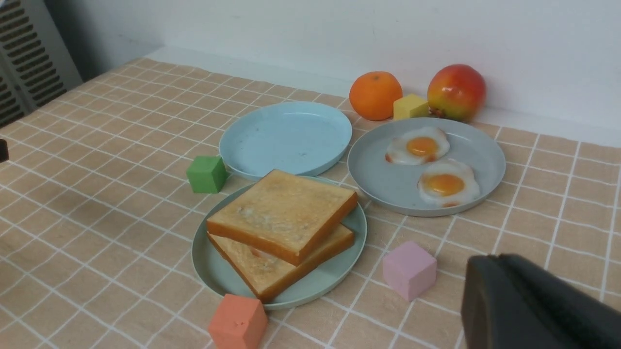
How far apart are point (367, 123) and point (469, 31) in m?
0.18

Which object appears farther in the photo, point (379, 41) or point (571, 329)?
point (379, 41)

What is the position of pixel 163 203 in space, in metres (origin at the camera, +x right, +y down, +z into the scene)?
(-0.197, 0.026, 0.556)

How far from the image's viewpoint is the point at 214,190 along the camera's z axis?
0.56 meters

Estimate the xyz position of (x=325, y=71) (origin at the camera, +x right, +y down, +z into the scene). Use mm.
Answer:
(10, -195, 773)

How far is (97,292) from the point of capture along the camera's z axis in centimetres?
45.6

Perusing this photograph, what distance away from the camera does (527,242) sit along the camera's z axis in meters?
0.44

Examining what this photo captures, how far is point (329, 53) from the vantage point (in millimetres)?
745

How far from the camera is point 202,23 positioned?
0.87 meters

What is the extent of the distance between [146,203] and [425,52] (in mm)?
444

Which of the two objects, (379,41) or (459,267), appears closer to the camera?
(459,267)

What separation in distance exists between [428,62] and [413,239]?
318 millimetres

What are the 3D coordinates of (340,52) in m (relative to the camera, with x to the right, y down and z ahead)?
(0.034, -0.217, 0.732)

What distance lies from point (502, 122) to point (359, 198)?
0.808ft

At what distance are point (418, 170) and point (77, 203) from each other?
0.44m

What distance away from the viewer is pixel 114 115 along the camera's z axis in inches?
29.68

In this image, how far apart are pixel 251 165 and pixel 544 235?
361mm

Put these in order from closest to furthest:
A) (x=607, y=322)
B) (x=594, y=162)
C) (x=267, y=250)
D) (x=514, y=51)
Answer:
(x=607, y=322) → (x=267, y=250) → (x=594, y=162) → (x=514, y=51)

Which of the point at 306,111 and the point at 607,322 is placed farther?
the point at 306,111

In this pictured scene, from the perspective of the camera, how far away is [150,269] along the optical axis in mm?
472

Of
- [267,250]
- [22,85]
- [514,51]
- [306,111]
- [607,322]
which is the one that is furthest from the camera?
[22,85]

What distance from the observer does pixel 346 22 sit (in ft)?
2.27

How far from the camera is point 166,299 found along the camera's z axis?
43.7cm
